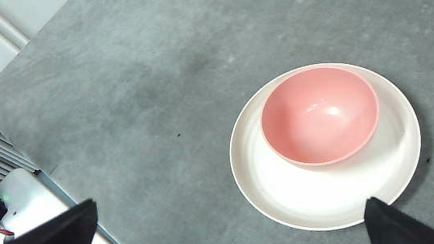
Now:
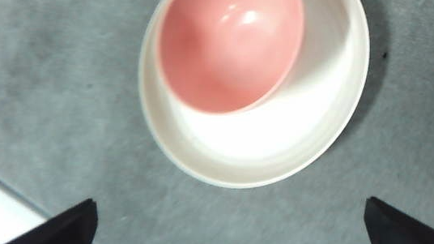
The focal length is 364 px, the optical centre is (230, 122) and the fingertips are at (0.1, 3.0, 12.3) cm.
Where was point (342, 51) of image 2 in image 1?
[395, 151]
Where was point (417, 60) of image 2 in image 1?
out of view
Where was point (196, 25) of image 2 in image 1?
[289, 106]
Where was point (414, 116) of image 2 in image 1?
out of view
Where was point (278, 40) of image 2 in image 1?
[351, 129]
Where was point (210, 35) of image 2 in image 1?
[298, 116]
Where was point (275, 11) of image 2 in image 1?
[354, 110]
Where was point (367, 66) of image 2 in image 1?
[417, 162]
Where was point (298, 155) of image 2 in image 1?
[352, 216]
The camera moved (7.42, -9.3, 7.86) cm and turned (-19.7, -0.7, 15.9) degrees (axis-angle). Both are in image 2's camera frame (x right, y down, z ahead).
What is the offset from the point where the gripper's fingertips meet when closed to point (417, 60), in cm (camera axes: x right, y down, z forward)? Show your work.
Match in image 1: out of view, so can't triangulate
Depth by eye ≈ 26.1 cm
Right of the camera = (x - centre x) × depth / focal length = (417 - 230) × 26.1 / 364 = 13.4 cm
Down from the camera = (y - centre y) × depth / focal length = (60 - 122) × 26.1 / 364 = -4.4 cm
Offset = (right, down, depth) - fingertips = (13.4, -4.4, 26.1) - (0.1, 3.0, 12.3) = (13.3, -7.4, 13.8) cm
Between the fingers? no
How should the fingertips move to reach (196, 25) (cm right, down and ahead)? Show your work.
Match in image 1: (289, 106)
Lens distortion: small
Without the rotation = (289, 106) rotated by (19.7, 0.7, -15.9) degrees = (273, -44)
Shift in x = 273 - 196 = 77 px
Pixels from centre = 273 - 230 = 43 px
Depth = (focal length × move right - pixels from centre × move ahead) / shift = (364 × 7.42 - 43 × 7.86) / 77 = (2700.88 - 337.98) / 77 = 2362.9 / 77 = 30.7 cm
Right of the camera = (x - centre x) × depth / focal length = (196 - 230) × 30.7 / 364 = -2.9 cm
Down from the camera = (y - centre y) × depth / focal length = (25 - 122) × 30.7 / 364 = -8.2 cm
Offset = (right, down, depth) - fingertips = (-2.9, -8.2, 30.7) - (0.1, 3.0, 12.3) = (-3.0, -11.2, 18.4) cm
Between the fingers? no
